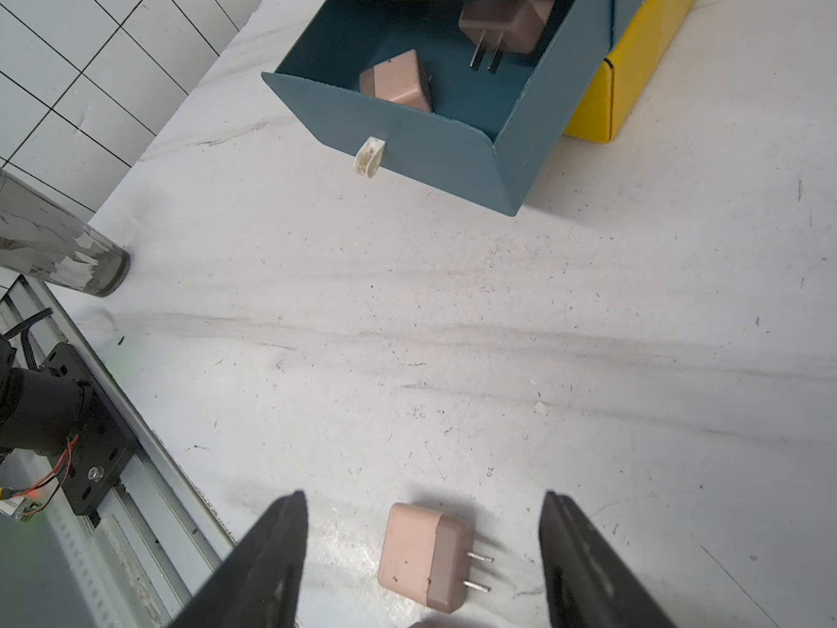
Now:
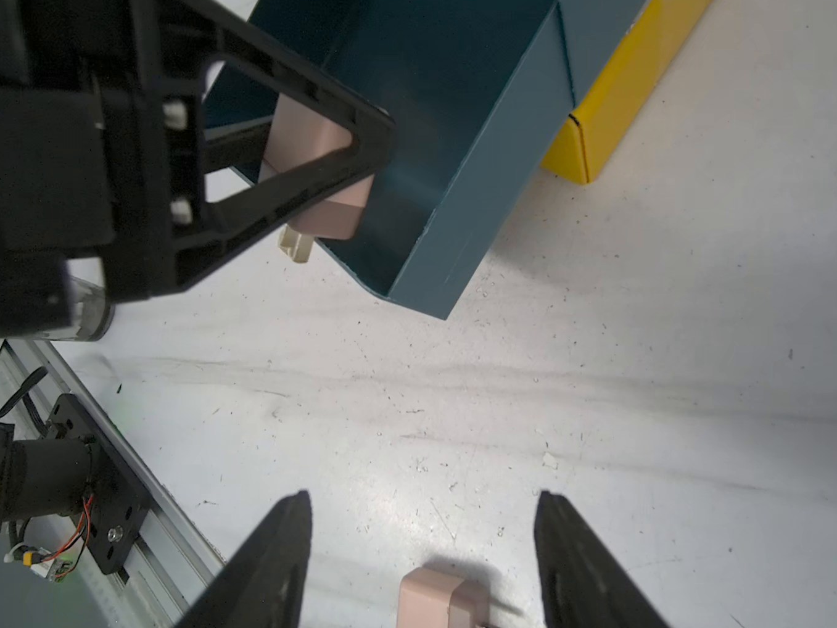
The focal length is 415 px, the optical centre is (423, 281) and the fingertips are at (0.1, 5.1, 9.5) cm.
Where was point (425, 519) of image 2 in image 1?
[417, 461]
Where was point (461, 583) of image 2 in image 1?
[449, 513]
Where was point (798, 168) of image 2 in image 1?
[765, 176]
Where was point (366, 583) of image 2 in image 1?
[353, 521]
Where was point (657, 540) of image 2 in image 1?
[635, 478]
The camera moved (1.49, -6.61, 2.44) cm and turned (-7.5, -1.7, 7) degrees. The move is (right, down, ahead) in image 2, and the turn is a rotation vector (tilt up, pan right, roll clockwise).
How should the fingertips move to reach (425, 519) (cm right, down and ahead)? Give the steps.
In image 1: (417, 461)
Lens distortion: small
Corrected for the turn = (417, 461) rotated by (7.5, 1.7, -7) degrees = (447, 399)
Shift in y = 399 - 519 = -120 px
Pixels from centre = 399 - 281 = 118 px
Depth = (focal length · move down - pixels from centre · move ahead) / shift = (415 · (-6.61) - 118 · 2.44) / (-120) = (-2743.15 - 287.92) / (-120) = -3031.07 / (-120) = 25.3 cm
Right of the camera ≈ 0.1 cm
Down from the camera ≈ 13.6 cm
Offset = (right, down, depth) - fingertips = (0.1, 13.6, 25.3) - (0.1, 5.1, 9.5) = (0.0, 8.5, 15.8) cm
If I closed now, would that point be between the fingertips? no
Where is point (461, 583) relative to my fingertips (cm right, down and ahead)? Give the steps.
In image 1: (449, 513)
Lens distortion: small
Corrected for the turn = (449, 513) rotated by (7.5, 1.7, -7) degrees = (483, 442)
Shift in y = 442 - 583 = -141 px
Pixels from centre = 442 - 281 = 161 px
Depth = (focal length · move down - pixels from centre · move ahead) / shift = (415 · (-6.61) - 161 · 2.44) / (-141) = (-2743.15 - 392.84) / (-141) = -3135.99 / (-141) = 22.2 cm
Right of the camera ≈ 2.1 cm
Down from the camera ≈ 15.1 cm
Offset = (right, down, depth) - fingertips = (2.1, 15.1, 22.2) - (0.1, 5.1, 9.5) = (2.0, 10.0, 12.7) cm
If I closed now, would that point be between the fingertips? no
